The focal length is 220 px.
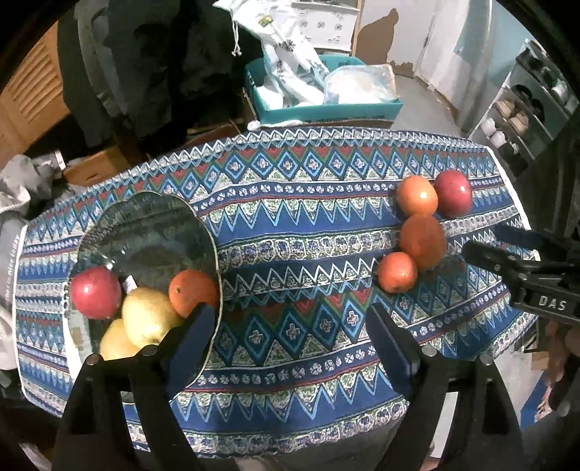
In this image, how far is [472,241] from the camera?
127 mm

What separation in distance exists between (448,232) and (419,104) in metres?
1.318

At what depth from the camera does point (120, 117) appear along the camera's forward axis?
0.362 metres

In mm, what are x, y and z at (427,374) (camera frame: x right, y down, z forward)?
(48, 45, 55)

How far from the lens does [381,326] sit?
9.0cm

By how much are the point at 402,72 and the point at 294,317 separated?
1937 millimetres

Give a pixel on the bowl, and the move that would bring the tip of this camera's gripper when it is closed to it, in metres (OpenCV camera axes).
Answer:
[145, 225], offset (-0.178, -0.059, 0.106)

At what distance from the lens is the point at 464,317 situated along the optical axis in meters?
0.218

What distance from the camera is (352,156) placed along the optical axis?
305mm

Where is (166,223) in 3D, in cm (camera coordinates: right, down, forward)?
(-14.3, -2.5, 23.2)

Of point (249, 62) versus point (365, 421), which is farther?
point (249, 62)

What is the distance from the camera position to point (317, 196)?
27.7 centimetres

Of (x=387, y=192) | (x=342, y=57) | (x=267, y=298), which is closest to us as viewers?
(x=267, y=298)

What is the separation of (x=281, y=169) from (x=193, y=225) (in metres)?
0.136

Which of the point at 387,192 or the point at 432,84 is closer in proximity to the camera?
the point at 387,192

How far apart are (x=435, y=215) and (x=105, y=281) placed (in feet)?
1.525

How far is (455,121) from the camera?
39.84 inches

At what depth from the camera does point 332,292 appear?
9.04 inches
